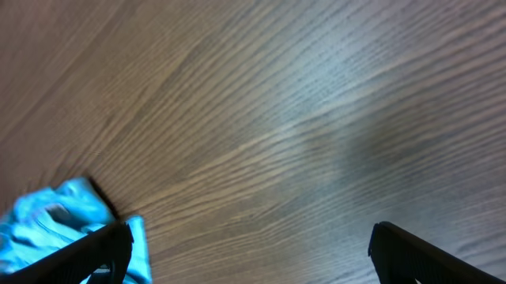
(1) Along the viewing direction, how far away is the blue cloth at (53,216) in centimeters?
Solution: 37.7
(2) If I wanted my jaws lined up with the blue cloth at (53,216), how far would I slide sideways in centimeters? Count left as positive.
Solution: +29.5
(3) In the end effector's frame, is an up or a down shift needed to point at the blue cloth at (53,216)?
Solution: down
